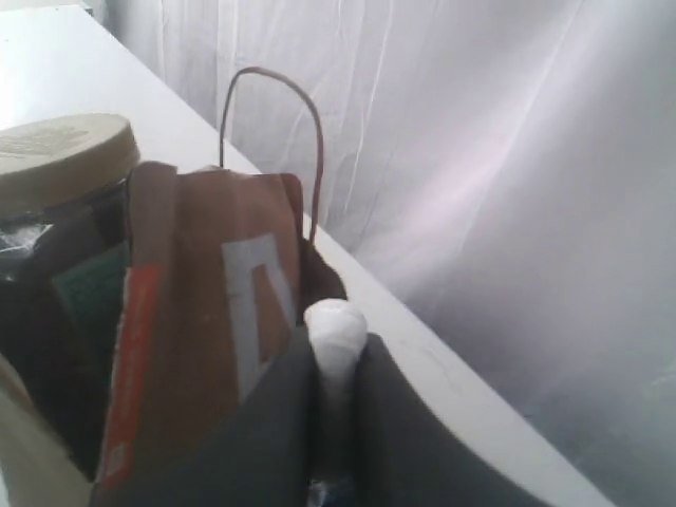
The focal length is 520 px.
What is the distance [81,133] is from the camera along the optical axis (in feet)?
0.90

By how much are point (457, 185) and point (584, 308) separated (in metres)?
0.20

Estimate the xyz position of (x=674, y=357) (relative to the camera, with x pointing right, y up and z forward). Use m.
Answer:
(0.324, -0.121, 0.505)

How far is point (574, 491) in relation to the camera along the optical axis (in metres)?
0.52

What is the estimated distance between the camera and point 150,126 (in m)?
0.83

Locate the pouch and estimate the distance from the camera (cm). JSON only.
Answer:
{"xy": [201, 316], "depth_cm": 21.5}

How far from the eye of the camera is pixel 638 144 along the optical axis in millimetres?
465

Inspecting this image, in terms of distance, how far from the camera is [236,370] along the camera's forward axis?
22.3 cm

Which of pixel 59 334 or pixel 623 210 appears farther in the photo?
pixel 623 210

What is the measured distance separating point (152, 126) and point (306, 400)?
82.1 cm

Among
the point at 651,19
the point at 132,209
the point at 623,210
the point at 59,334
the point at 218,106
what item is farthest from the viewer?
the point at 218,106

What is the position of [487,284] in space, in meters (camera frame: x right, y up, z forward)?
(0.185, -0.065, 0.643)

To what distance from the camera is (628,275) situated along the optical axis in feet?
1.68

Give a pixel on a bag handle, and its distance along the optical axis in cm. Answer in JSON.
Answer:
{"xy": [274, 95], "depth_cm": 85.9}

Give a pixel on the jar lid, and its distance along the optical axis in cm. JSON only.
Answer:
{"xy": [58, 160], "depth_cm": 24.3}

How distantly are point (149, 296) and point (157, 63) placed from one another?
3.484ft

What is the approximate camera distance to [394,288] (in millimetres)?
778

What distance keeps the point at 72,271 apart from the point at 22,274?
0.068 feet

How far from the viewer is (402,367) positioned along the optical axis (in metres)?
0.59

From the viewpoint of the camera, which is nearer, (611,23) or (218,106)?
(611,23)
